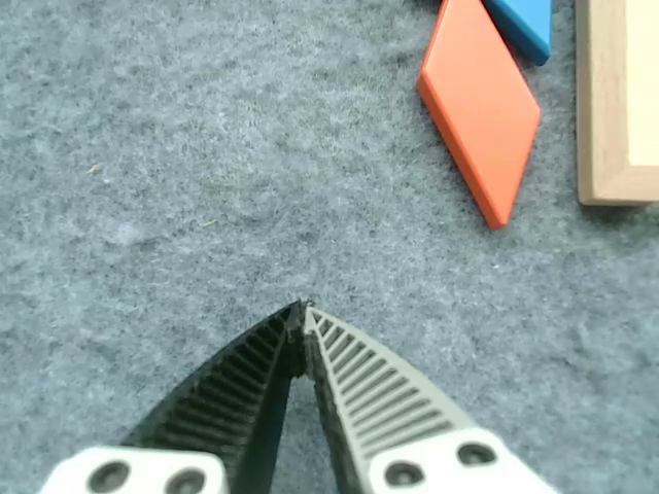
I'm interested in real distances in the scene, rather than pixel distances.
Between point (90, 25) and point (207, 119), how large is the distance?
5.1 cm

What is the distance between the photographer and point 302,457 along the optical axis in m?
0.131

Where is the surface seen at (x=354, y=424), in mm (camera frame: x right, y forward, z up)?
(5, 83, -31)

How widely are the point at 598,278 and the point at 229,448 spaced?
0.351ft

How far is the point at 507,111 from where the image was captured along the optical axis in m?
0.126

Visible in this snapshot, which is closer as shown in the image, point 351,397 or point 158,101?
point 351,397

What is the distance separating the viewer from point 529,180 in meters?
0.134

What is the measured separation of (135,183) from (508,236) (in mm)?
111

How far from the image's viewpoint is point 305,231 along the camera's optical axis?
5.31 inches

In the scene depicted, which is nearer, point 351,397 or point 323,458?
point 351,397

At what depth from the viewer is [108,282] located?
13.9cm

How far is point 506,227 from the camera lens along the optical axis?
0.133 m

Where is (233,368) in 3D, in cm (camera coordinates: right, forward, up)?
(-2.1, 10.1, -2.6)

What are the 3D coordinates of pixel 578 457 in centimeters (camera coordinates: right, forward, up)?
(6.6, 12.3, -5.5)

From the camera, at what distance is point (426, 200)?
5.29 inches

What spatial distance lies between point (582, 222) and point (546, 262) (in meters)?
0.015

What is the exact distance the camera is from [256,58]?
0.142 metres

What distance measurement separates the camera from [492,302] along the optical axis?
0.130 m

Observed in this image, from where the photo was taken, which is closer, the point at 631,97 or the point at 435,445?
the point at 435,445

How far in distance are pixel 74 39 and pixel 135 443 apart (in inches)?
5.11

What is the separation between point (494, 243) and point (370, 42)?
0.230 feet
